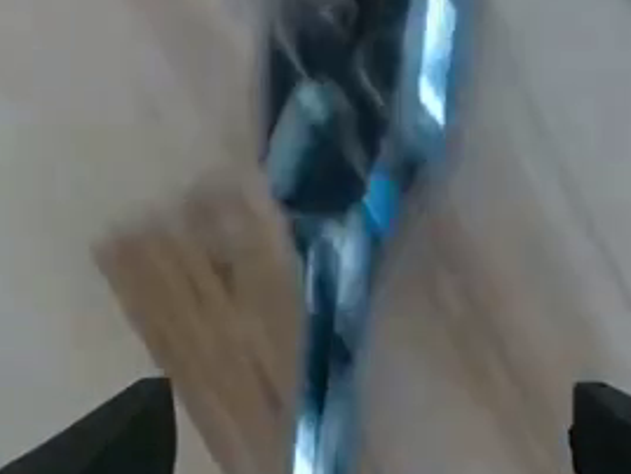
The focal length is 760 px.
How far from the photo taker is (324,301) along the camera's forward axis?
130mm

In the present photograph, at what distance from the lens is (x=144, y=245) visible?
139 millimetres

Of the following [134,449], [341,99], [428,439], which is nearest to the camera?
[134,449]

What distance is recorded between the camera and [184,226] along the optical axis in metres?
0.139

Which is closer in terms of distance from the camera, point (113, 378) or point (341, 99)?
point (341, 99)

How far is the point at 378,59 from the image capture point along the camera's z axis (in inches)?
4.73

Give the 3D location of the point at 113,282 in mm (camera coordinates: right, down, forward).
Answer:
(-37, 9, 140)

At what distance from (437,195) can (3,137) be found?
0.261 feet

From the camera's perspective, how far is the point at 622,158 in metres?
0.137

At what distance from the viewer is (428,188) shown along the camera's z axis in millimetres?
139

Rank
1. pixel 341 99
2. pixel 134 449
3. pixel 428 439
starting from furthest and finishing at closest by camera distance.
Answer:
pixel 428 439, pixel 341 99, pixel 134 449

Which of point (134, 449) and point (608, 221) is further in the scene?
point (608, 221)

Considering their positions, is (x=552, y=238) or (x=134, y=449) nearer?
(x=134, y=449)

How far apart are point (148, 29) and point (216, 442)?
0.251 feet

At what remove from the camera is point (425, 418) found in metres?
0.140

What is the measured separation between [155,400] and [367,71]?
0.060 metres

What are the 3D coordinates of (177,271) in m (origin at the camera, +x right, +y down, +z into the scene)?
(-0.025, 0.006, 0.139)

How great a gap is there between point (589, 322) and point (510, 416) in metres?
0.023

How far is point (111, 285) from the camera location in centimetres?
14.0

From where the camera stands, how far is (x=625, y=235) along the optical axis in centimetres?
13.8

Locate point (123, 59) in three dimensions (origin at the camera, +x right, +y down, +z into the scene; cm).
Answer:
(-3.4, -3.2, 13.8)

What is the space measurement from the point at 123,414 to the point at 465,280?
0.072 metres

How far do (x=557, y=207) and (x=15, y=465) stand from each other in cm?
10.2
